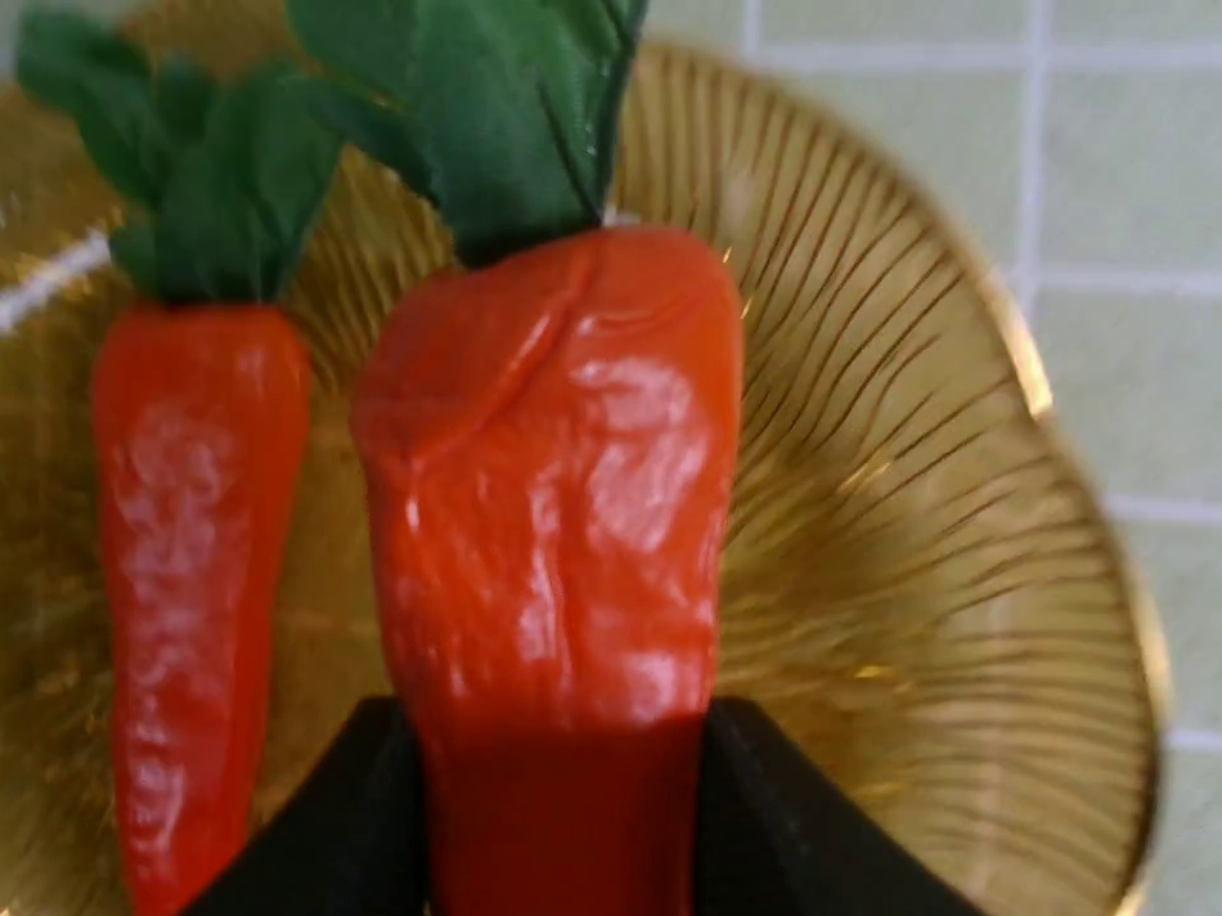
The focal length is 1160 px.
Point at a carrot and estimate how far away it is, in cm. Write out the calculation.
Pixel: (551, 384)
Edge pixels: (367, 480), (737, 426)
Apparent size = √((737 - 367)² + (480 - 426)²) = 374 px
Real size ≈ 3.3 cm
Distance from the camera = focal length · real size / apparent size = 1160 · 3.3 / 374 = 10.2 cm
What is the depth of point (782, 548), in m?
0.20
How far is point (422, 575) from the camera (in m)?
0.10
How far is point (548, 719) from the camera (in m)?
0.10
